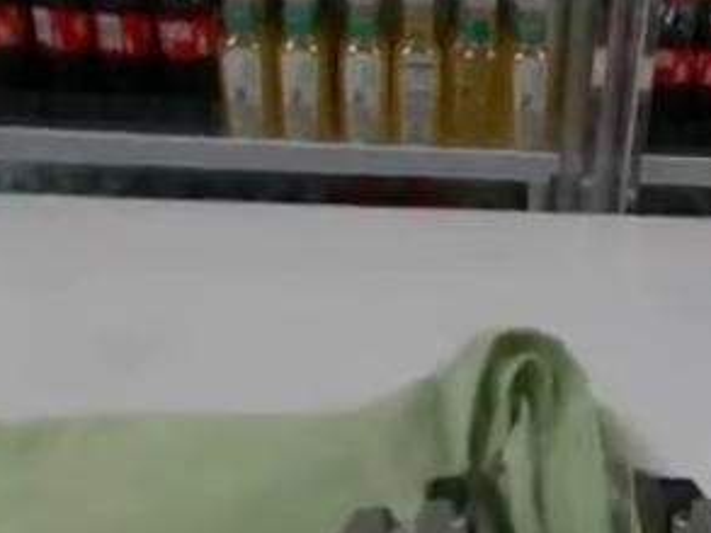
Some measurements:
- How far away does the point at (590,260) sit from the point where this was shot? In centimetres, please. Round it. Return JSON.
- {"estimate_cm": 51}
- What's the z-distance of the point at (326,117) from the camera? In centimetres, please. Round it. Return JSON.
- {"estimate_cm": 106}
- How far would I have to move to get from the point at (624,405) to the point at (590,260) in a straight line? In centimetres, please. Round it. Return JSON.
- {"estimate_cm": 17}
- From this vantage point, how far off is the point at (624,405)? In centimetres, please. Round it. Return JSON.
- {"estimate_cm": 35}
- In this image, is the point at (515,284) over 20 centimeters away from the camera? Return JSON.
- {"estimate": true}
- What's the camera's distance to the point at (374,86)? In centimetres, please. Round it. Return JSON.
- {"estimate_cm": 104}
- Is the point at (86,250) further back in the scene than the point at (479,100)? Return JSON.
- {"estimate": false}
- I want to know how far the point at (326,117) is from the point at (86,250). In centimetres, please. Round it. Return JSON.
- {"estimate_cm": 59}
